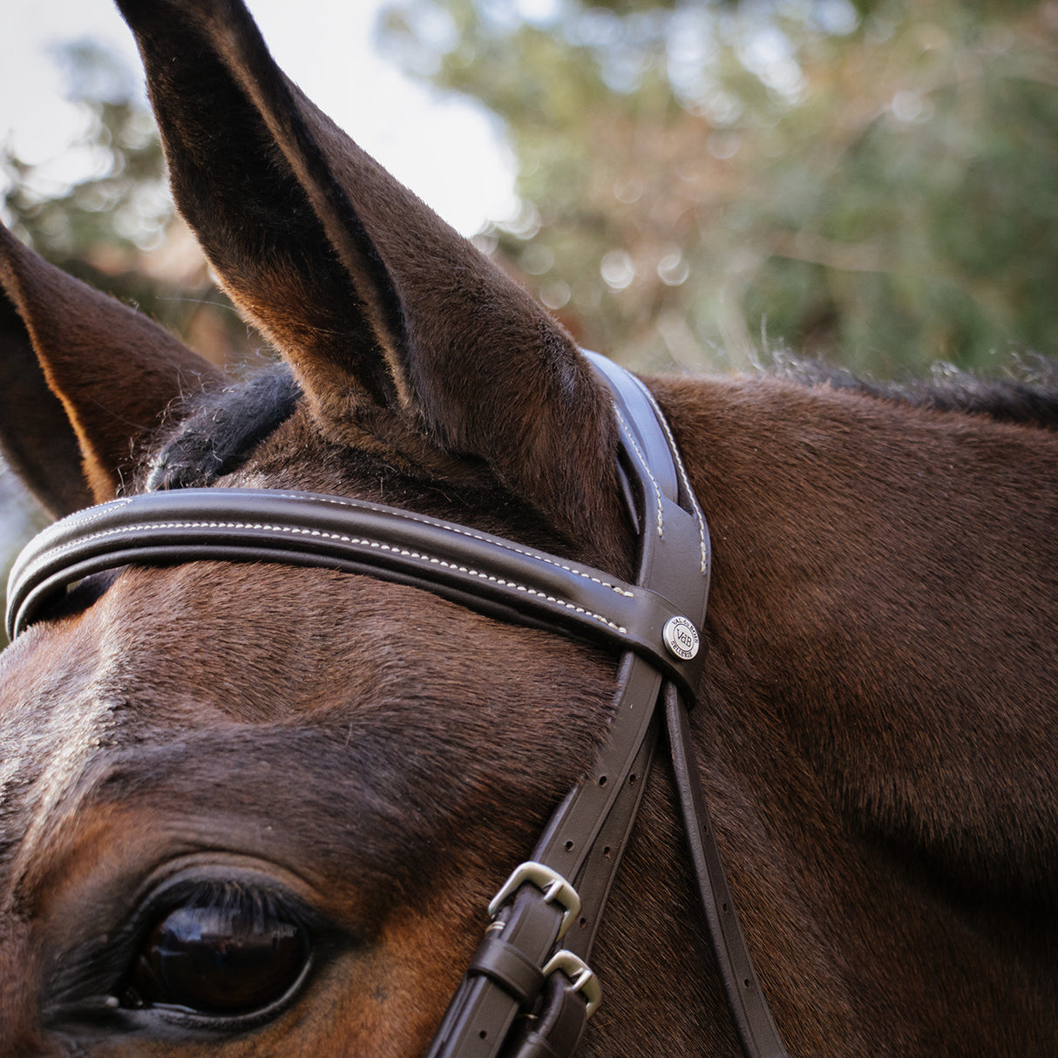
**Question:** I want to know how far the leather keeper loop at (508, 968) is from the camera. (in mm) Tell me briefly.
**Answer:** It's roughly 362 millimetres from the lens.

**Question:** Could you estimate how far the padded browband at (376, 553) is from the camera? (in mm) Tell me briefly.
**Answer:** 401 millimetres or so.

**Question:** I need to know which is nearer the camera, the spot at pixel (457, 757) or the spot at pixel (699, 410). Tell me briefly.
**Answer:** Closer: the spot at pixel (457, 757)

**Question:** In this picture, how far from the camera is the silver buckle at (546, 888)? (in mm) Tell me briefly.
**Answer:** 373 millimetres, roughly.

**Question:** Distance of the spot at pixel (589, 620) from the lens? (in mm) Tell me briefly.
**Answer:** Approximately 403 millimetres.

